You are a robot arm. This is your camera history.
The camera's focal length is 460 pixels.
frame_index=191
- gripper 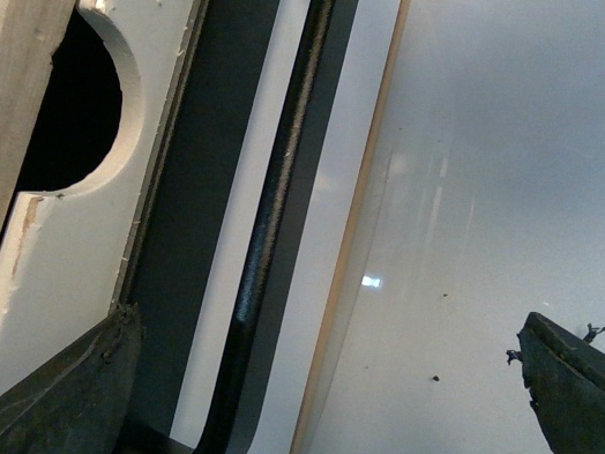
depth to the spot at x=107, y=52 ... 9.9 cm
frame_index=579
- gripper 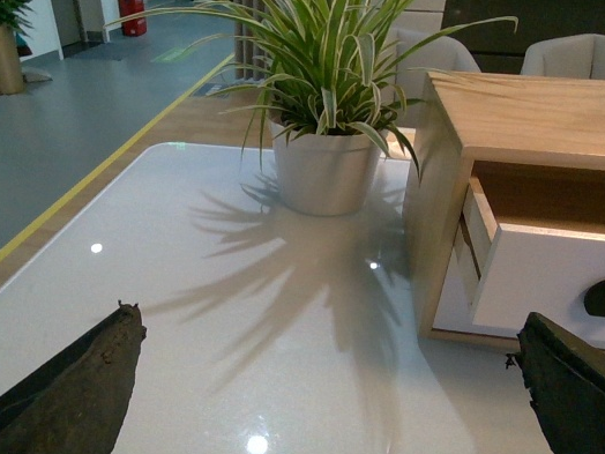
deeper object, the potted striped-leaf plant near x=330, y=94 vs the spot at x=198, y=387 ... The potted striped-leaf plant near x=330, y=94
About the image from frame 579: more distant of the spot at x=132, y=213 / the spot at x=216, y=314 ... The spot at x=132, y=213
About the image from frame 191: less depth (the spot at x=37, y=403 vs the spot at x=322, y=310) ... The spot at x=37, y=403
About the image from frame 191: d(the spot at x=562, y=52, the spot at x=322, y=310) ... 18.7 cm
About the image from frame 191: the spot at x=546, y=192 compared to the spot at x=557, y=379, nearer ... The spot at x=557, y=379
